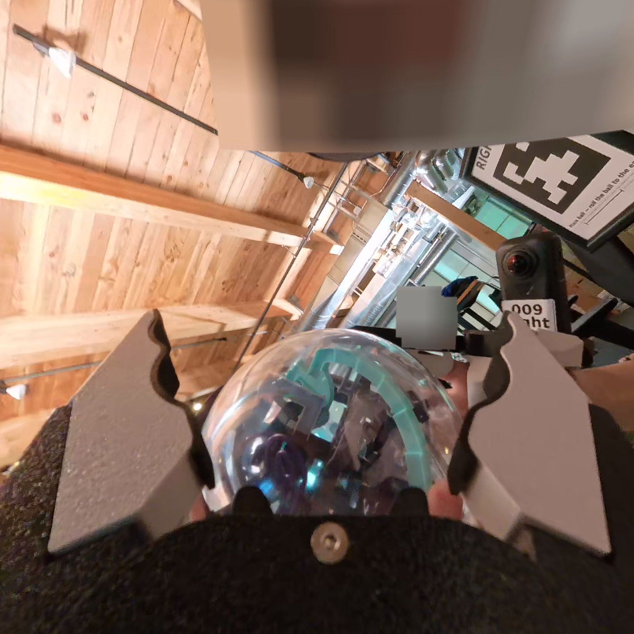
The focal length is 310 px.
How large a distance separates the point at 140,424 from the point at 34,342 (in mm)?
3104

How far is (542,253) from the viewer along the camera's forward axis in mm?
228

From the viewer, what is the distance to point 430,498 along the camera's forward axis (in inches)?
5.09

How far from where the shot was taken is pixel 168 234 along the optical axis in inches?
115.86

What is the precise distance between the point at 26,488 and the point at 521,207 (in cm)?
79.2

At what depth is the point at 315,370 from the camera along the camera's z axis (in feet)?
0.536

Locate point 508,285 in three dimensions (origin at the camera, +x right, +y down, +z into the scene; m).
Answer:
(0.163, -0.026, 0.253)

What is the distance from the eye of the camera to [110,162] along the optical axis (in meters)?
2.284

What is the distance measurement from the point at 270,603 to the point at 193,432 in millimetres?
40

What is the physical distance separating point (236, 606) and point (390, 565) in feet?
0.075

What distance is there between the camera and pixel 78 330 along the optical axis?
2.690m

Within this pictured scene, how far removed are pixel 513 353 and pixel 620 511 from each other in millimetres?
49

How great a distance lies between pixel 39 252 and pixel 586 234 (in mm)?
3052

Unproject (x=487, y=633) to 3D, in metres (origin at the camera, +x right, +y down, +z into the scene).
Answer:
(0.023, 0.042, 0.038)

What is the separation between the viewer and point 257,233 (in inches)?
124.20

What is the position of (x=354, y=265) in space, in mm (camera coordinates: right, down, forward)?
(531, -667, 4128)

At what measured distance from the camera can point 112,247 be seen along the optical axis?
2.675 metres

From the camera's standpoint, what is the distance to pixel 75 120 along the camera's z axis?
2024 millimetres
